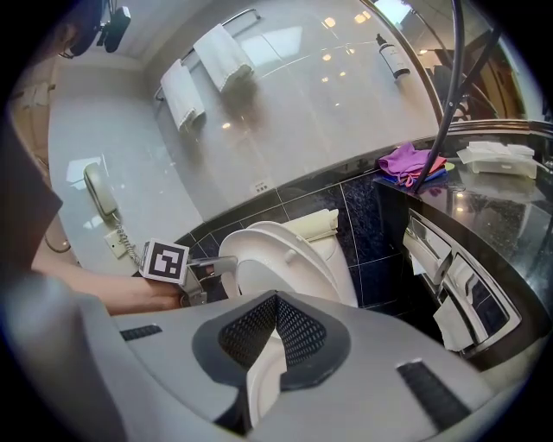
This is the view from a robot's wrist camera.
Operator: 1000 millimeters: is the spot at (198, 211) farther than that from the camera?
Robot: no
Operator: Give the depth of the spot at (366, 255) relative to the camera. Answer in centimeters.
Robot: Looks like 52.2 centimeters.
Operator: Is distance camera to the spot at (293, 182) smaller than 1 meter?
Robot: yes
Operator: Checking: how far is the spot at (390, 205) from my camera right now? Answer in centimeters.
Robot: 32.5 centimeters from the camera.
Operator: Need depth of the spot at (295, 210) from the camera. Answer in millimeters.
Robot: 515 millimeters, roughly.
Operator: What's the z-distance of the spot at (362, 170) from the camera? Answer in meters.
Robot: The camera is 0.383 meters from the spot at (362, 170).
